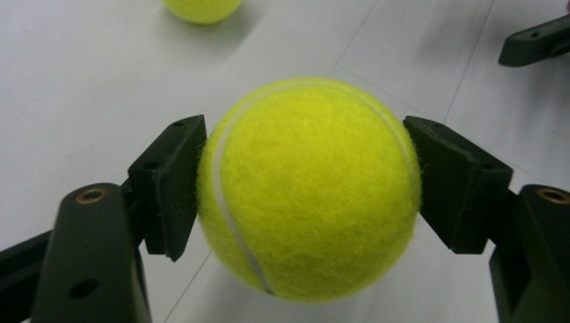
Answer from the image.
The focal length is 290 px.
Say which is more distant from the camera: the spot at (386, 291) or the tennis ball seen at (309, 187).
spot at (386, 291)
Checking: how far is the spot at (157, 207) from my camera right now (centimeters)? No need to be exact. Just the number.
8
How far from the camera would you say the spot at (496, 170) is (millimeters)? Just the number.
74
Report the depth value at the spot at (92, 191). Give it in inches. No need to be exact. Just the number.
3
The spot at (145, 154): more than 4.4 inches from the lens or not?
no
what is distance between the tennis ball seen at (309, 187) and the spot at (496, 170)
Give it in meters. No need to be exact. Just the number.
0.05
